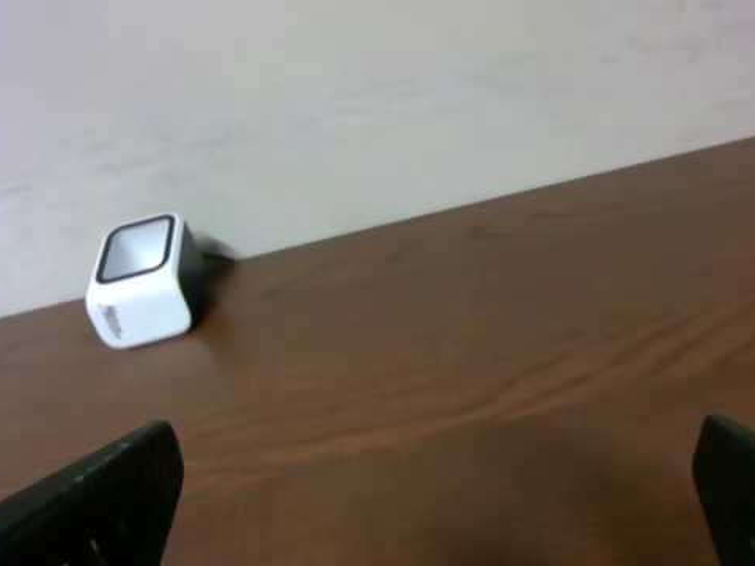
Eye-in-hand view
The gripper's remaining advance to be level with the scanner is thirty-four centimetres.
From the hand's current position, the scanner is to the left.
